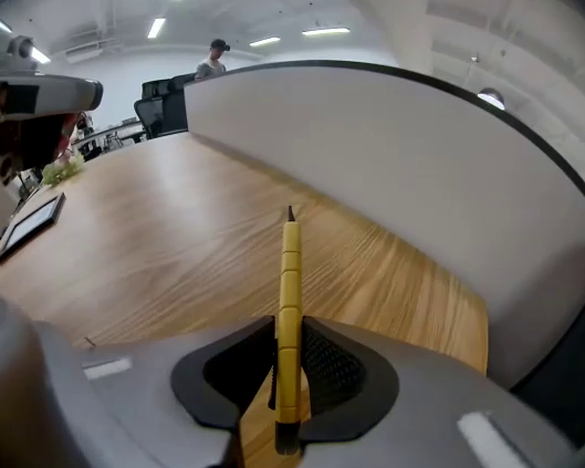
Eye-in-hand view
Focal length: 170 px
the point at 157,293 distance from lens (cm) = 14.5
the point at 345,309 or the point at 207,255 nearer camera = point at 345,309
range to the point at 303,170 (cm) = 36.5
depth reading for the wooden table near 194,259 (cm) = 18.5
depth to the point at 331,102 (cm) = 25.8
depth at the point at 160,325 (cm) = 12.3
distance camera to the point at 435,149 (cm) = 18.4
